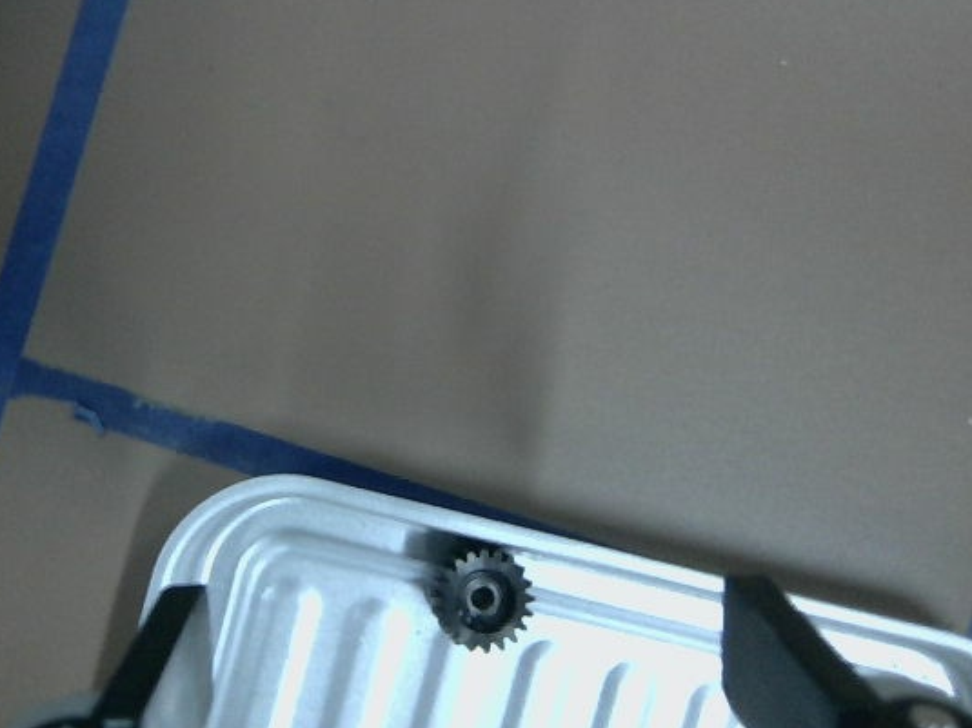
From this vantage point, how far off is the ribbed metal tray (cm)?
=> Close to 19.2cm.
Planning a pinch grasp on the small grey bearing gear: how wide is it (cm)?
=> About 2.1cm.
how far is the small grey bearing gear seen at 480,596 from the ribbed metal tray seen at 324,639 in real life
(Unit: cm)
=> Looks like 3.7cm.
